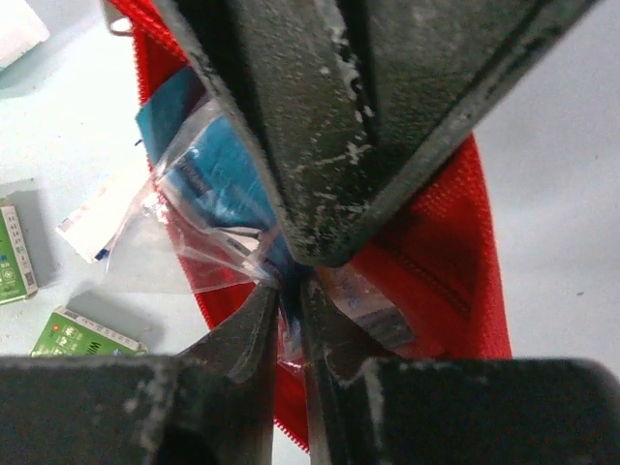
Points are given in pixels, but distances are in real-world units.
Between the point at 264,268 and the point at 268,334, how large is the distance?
27mm

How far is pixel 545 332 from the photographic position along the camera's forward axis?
340 millimetres

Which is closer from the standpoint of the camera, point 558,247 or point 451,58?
point 451,58

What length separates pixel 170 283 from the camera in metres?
0.281

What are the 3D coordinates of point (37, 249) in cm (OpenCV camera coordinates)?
(-18.0, 1.1, 26.5)

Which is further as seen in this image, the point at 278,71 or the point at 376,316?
the point at 376,316

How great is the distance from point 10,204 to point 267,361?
247mm

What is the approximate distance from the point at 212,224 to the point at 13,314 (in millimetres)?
235

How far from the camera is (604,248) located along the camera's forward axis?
1.122 ft

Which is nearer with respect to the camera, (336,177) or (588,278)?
(336,177)

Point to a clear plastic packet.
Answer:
(197, 242)

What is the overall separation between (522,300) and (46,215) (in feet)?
1.157

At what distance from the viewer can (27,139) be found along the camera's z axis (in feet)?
0.840

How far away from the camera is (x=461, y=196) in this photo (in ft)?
0.231

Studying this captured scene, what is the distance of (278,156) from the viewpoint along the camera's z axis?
0.075 meters

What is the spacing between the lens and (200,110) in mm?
101

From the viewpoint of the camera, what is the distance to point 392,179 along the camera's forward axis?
0.068 m

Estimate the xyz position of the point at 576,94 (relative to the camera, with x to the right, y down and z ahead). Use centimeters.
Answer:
(20.2, -10.5, 32.3)
